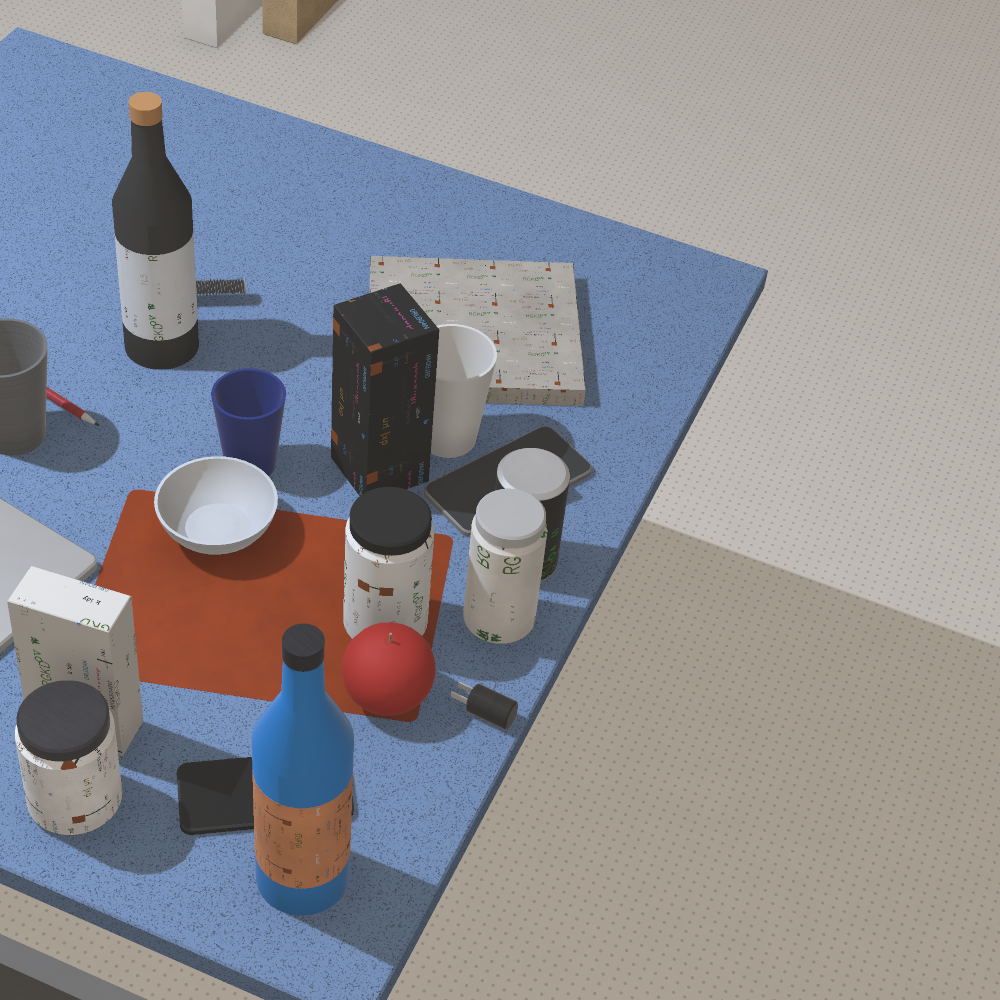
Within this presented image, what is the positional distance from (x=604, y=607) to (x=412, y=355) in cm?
130.4

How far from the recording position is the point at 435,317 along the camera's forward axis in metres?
2.017

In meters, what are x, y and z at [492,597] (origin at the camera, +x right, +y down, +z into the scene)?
(-0.007, 0.086, 1.699)

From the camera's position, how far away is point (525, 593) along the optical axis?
5.580 feet

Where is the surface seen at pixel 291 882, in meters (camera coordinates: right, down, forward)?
(-0.163, 0.300, 1.506)

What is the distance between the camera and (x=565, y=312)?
6.688 ft

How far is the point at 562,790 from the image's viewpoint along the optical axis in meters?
2.747

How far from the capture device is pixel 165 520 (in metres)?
1.790

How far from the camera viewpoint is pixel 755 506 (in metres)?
3.168

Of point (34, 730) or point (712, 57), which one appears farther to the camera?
point (712, 57)

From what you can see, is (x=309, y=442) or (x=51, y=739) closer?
(x=51, y=739)

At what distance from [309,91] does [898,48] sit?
1.284 m

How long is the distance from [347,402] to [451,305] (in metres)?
0.270

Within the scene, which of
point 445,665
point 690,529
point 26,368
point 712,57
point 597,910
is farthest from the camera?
point 712,57

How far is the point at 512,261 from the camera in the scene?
6.858 ft

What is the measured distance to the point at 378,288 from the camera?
204.2 centimetres

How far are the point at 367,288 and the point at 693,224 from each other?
1703 millimetres
